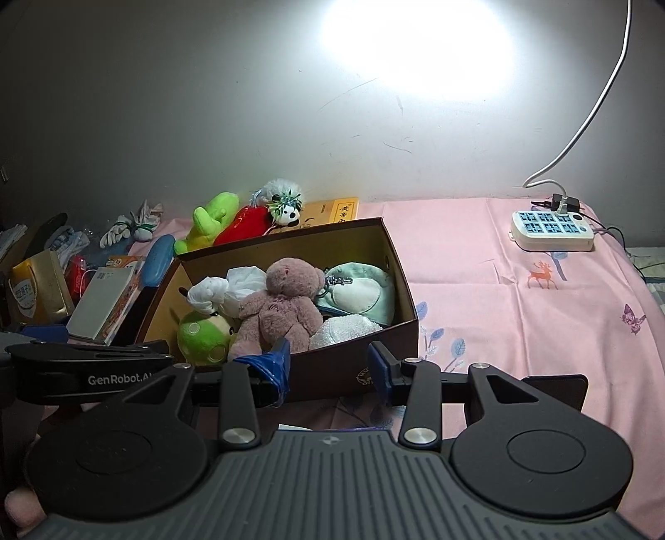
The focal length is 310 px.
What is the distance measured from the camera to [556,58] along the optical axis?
0.406 meters

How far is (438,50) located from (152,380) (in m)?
0.664

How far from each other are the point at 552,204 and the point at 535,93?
0.248m

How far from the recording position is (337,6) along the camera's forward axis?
44.2 cm

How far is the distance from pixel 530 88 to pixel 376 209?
454 mm

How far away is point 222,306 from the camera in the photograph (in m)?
0.385

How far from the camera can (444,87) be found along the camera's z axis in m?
0.517

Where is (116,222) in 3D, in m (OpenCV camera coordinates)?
(-0.671, -0.150, 0.786)

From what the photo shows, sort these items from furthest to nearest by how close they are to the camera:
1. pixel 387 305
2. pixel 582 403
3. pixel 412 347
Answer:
pixel 387 305, pixel 412 347, pixel 582 403

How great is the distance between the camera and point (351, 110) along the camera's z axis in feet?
1.918

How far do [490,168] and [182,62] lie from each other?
752mm

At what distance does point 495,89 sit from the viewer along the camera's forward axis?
1.622ft

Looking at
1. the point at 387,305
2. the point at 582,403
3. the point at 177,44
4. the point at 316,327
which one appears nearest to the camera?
the point at 582,403

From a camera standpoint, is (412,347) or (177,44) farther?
(177,44)

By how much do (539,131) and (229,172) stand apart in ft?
2.430

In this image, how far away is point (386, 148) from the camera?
62.5 centimetres

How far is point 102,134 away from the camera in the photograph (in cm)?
66.8

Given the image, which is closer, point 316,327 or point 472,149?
point 316,327

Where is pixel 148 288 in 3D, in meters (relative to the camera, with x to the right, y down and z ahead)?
(-0.398, 0.038, 0.587)

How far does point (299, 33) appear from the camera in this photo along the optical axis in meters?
0.489

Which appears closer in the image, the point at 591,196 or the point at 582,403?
the point at 582,403

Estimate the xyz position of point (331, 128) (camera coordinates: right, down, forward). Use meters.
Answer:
(0.000, -0.303, 0.616)

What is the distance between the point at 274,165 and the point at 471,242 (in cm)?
46.6
